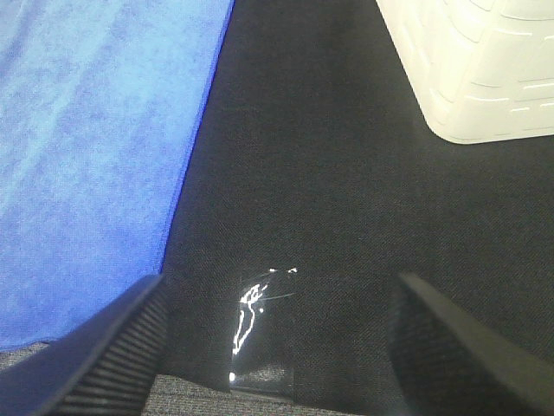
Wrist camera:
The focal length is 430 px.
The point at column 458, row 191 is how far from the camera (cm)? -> It's about 38.2 cm away.
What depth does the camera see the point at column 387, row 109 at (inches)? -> The camera is 17.4 in from the point at column 387, row 109.
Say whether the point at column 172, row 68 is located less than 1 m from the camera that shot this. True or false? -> true
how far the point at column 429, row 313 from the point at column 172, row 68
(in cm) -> Best guess: 45.5 cm.
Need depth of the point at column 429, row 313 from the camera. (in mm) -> Roughly 95 mm.
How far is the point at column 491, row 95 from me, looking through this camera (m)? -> 0.353 m or so.
